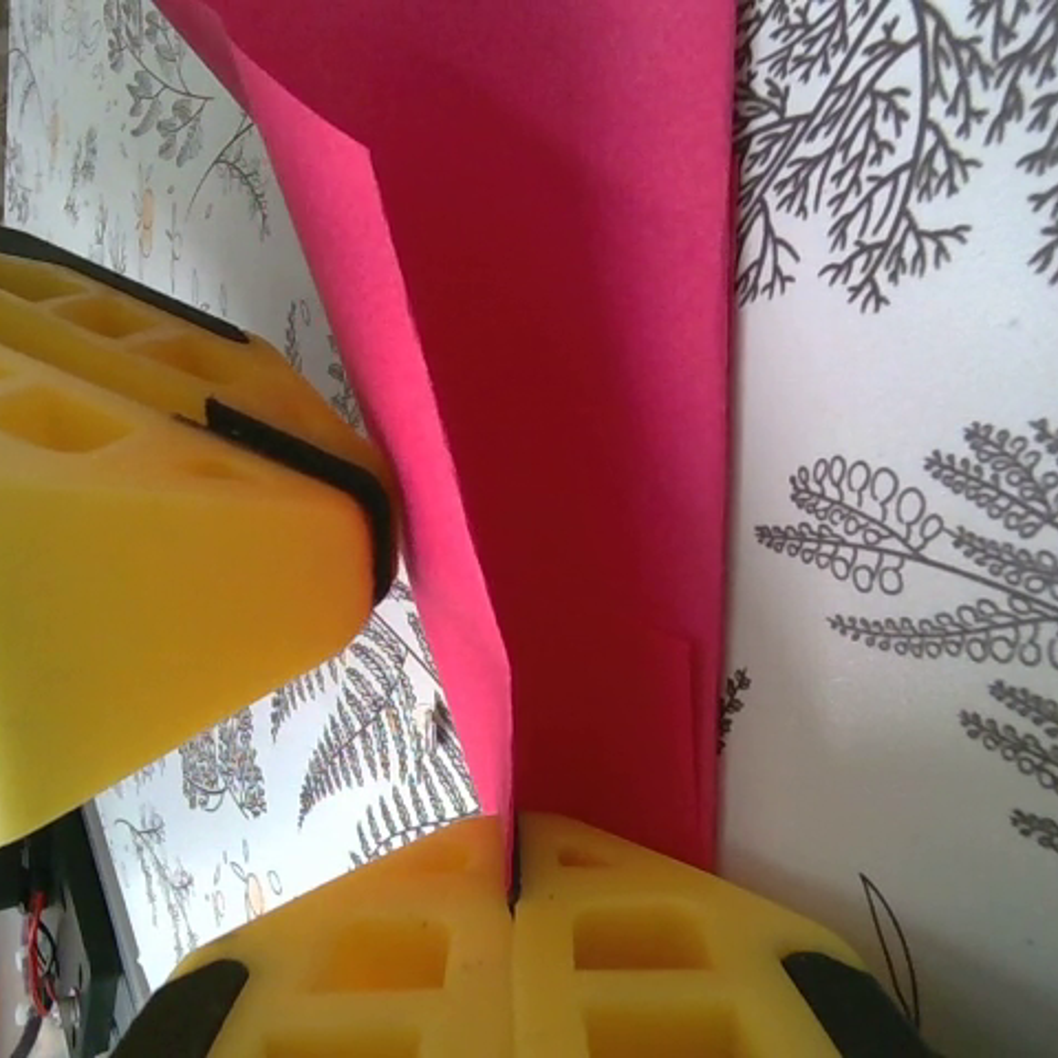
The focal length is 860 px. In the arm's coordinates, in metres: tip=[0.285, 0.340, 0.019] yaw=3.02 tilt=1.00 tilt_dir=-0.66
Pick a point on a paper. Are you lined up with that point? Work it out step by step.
Paper: at (563, 397)
Going straight down, the gripper lands at: (575, 837)
Gap right in the image: about 0.009 m
Gap up in the image: about 0.048 m
Image right, in the arm's axes = (cos(yaw), sin(yaw)) = (cos(3.02), sin(3.02)) = (-0.993, 0.121)
Image up, in the arm's axes = (-sin(yaw), cos(yaw)) = (-0.121, -0.993)
Move = gap right * image right + gap up * image up = 0.009 * (-0.993, 0.121) + 0.048 * (-0.121, -0.993) = (-0.015, -0.047) m
New position = tip + move = (0.285, 0.340) + (-0.015, -0.047) = (0.270, 0.293) m
Length of the move = sqrt((-0.015)^2 + (-0.047)^2) = 0.049 m
Lined up (within 0.02 m)? 0.049 >= 0.02, so no
